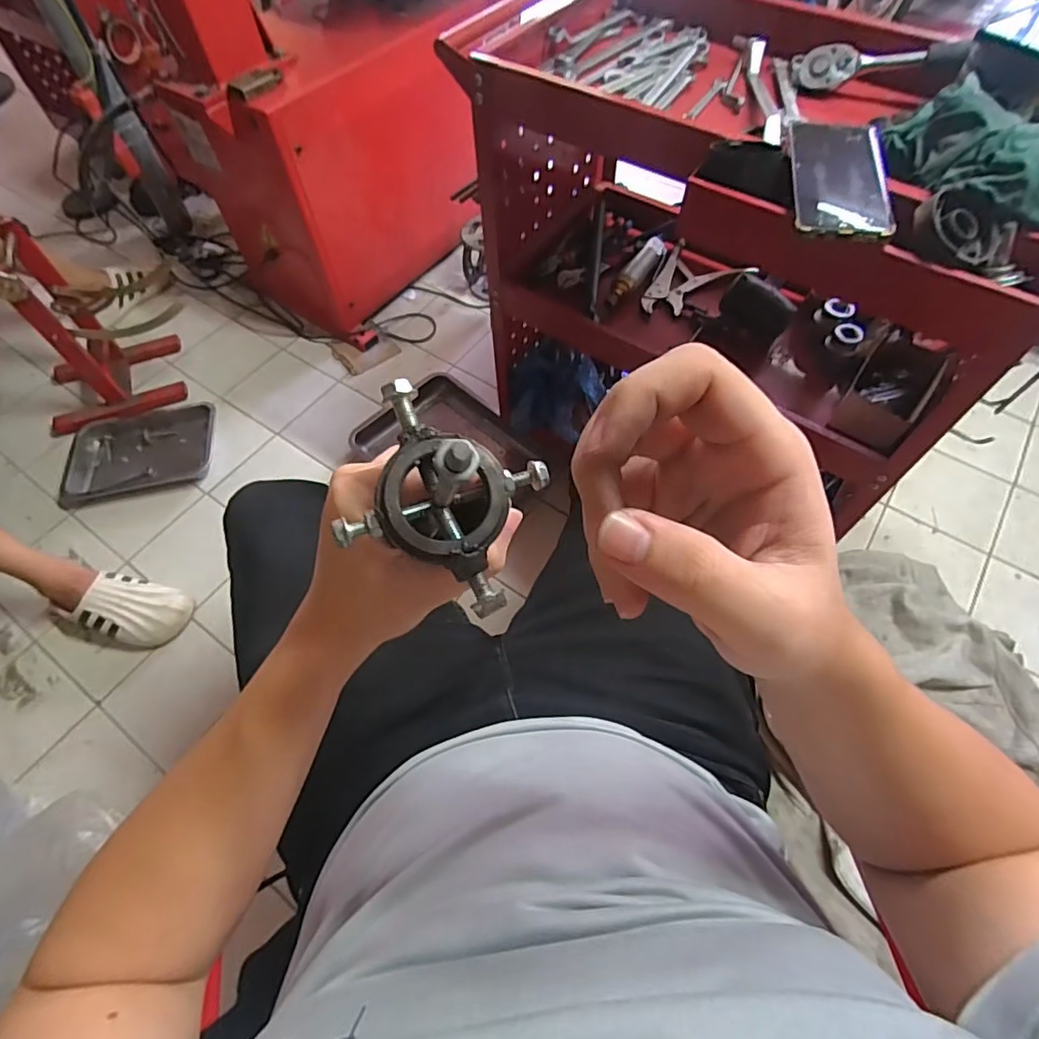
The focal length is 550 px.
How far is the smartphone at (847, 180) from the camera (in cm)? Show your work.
Edge pixels: (840, 125), (840, 236)
Actual size across the view ≈ 9.8 cm
Apparent size = 236 - 125 = 111 px
Distance from the camera = focal length × actual size / apparent size = 550 × 9.8 / 111 = 48.6 cm
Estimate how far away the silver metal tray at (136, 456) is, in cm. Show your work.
Edge pixels: (63, 472), (213, 440)
Actual size across the view ≈ 34.7 cm
Apparent size = √((213 - 63)² + (472 - 440)²) = 153 px
Distance from the camera = focal length × actual size / apparent size = 550 × 34.7 / 153 = 124.7 cm
